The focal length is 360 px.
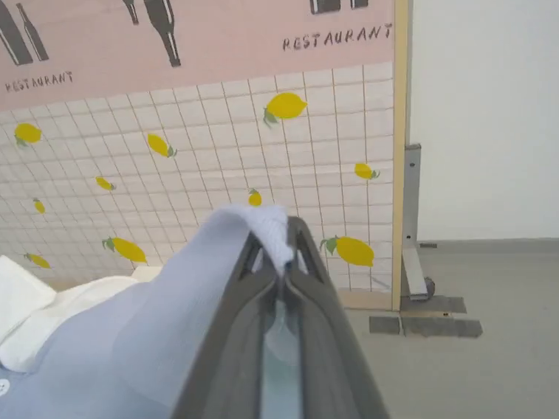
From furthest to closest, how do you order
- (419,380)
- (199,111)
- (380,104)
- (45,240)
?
(45,240), (419,380), (199,111), (380,104)

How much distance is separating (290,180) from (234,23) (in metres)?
0.311

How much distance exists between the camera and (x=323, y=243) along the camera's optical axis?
2.709 ft

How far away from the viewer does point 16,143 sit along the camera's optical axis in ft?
2.654

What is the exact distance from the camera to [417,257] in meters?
0.941

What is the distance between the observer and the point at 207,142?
2.384 ft

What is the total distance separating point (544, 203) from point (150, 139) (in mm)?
923

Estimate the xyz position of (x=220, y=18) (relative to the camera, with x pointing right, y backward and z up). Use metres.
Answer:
(-0.097, -0.583, 0.316)

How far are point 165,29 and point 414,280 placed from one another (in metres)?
0.764

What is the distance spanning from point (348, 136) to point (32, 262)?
1020 mm

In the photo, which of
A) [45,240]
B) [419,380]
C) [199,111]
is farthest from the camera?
[45,240]

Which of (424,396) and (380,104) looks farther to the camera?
(424,396)

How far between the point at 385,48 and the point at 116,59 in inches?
18.89

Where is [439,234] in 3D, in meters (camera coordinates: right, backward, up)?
(0.427, -0.988, -0.065)

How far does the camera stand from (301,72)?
614mm

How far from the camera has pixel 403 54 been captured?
571mm

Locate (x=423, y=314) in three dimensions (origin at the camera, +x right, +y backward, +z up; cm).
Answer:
(34.4, -89.2, -25.1)

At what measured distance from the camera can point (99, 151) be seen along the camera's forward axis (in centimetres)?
78.6

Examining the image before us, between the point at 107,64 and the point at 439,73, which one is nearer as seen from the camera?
the point at 107,64

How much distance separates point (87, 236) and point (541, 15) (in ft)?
3.717

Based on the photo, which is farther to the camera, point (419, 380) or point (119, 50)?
point (419, 380)

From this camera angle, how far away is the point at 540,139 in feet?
2.595

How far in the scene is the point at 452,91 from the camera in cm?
76.1
